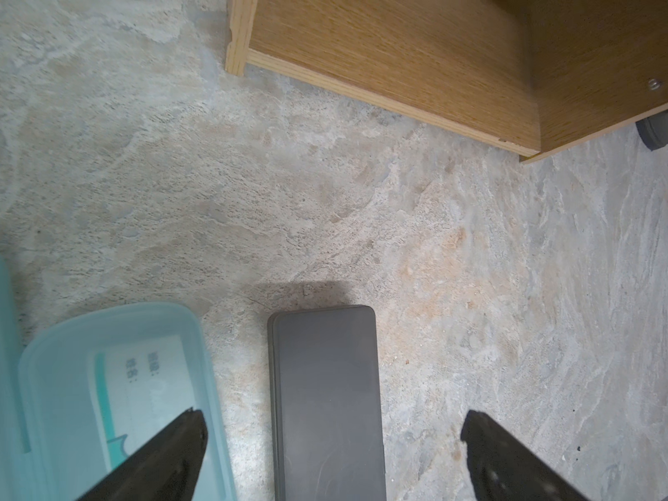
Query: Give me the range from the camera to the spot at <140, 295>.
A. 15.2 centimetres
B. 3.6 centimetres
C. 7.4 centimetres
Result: A
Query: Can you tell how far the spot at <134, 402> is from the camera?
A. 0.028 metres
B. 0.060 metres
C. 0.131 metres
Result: C
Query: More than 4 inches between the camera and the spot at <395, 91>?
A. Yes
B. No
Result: A
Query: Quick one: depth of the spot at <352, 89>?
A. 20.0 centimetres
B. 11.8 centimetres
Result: A
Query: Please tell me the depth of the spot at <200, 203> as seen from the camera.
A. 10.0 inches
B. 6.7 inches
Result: B
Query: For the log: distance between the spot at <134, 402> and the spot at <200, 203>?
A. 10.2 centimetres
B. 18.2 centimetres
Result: A
